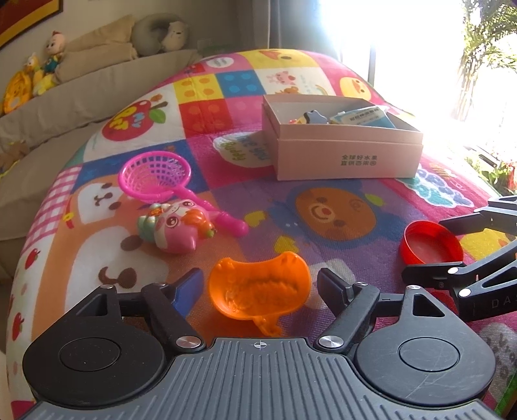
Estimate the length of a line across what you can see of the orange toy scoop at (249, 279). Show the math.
Physical size: about 5.2 cm
Edge pixels: (216, 263), (302, 305)
Size in the image = sqrt((302 - 216)^2 + (305 - 263)^2) = 96 px
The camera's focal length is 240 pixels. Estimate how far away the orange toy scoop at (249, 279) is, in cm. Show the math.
Distance from the camera = focal length * physical size / size in the image = 240 * 5.2 / 96 = 13.0 cm
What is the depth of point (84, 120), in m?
0.904
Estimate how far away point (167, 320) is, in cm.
7.1
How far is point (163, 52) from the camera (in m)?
0.962
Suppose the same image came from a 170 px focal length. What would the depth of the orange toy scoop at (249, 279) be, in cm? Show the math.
Distance from the camera = focal length * physical size / size in the image = 170 * 5.2 / 96 = 9.2 cm
